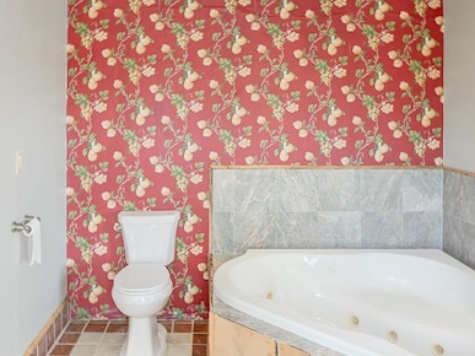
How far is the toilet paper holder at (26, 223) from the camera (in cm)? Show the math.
Opposite edges: (11, 225), (39, 225)
Actual span ≈ 14.2 cm
Apparent span = 39 - 11 = 28 px
Focal length ≈ 580 px
Distance = focal length * actual span / apparent span = 580 * 14.2 / 28 = 294.1 cm
